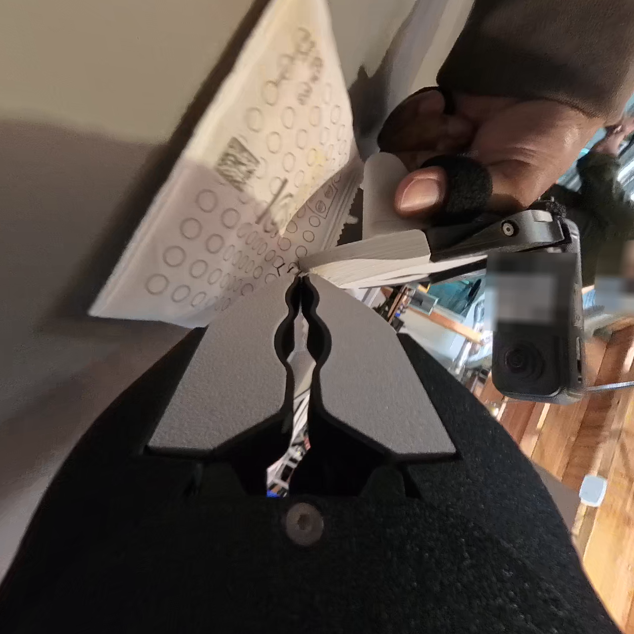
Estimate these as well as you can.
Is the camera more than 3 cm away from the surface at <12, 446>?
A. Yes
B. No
A.
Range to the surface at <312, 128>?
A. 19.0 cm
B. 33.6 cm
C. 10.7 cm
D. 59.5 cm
C.
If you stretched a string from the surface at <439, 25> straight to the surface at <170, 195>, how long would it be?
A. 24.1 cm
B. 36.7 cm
A.
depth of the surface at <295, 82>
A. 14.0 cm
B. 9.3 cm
B.
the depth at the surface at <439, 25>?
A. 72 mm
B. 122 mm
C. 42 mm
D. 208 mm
D.
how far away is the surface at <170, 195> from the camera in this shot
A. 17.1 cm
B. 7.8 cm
B.
